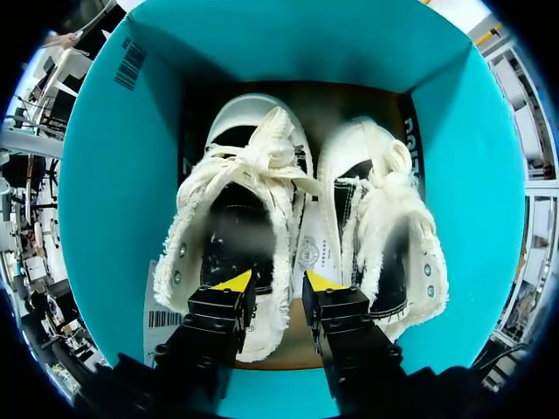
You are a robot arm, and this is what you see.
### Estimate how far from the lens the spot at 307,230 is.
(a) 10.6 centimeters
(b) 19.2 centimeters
b

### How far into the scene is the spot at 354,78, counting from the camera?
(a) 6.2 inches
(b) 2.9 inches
a

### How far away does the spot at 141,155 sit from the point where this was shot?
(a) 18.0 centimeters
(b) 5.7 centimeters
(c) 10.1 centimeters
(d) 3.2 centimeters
c

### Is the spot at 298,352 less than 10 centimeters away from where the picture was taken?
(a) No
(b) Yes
a

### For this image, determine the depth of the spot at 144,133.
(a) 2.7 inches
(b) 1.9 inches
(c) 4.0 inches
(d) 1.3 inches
c

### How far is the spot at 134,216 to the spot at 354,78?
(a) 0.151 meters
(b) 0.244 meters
b

